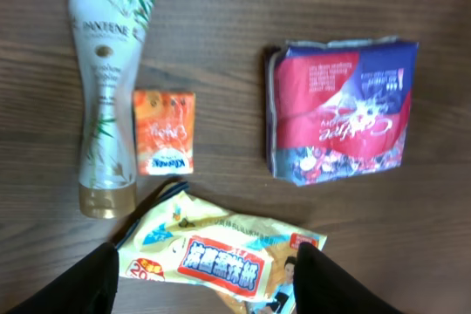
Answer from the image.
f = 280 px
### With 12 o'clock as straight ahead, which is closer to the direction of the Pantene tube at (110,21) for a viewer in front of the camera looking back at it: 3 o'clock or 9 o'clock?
3 o'clock

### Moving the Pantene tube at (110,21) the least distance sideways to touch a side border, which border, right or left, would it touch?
left

